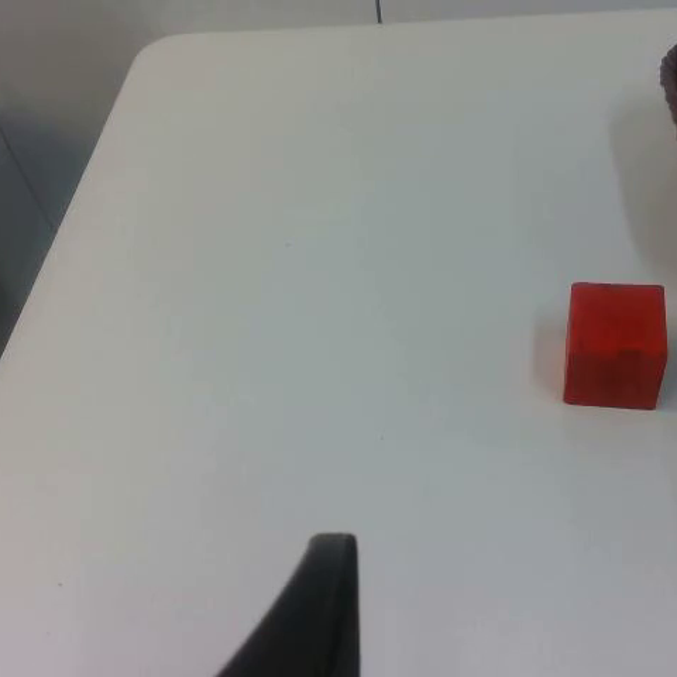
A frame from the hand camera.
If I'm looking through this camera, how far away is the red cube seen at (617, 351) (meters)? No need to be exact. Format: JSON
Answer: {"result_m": 0.44}
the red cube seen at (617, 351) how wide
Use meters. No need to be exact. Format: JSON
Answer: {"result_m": 0.05}
